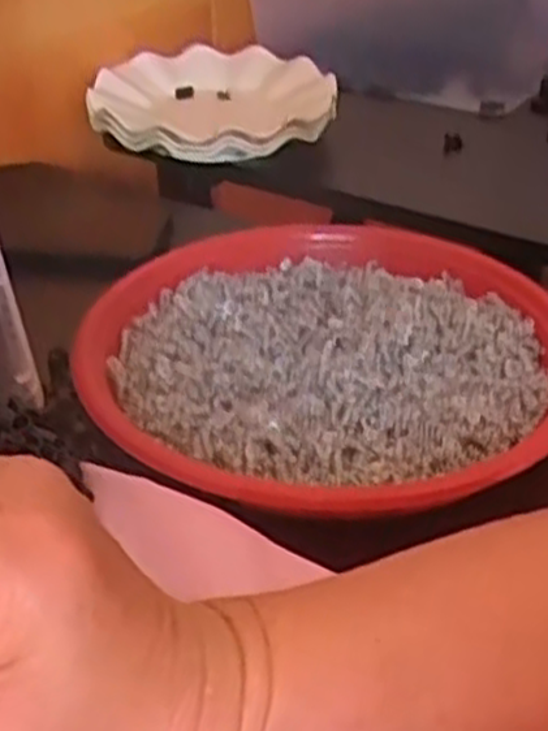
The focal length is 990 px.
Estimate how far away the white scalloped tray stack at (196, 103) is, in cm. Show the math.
Edge pixels: (86, 103), (337, 103)
Real size ≈ 18.7 cm
Size in pixels = 337 − 86 = 251 px
Distance from the camera = focal length × real size / size in pixels = 990 × 18.7 / 251 = 73.8 cm
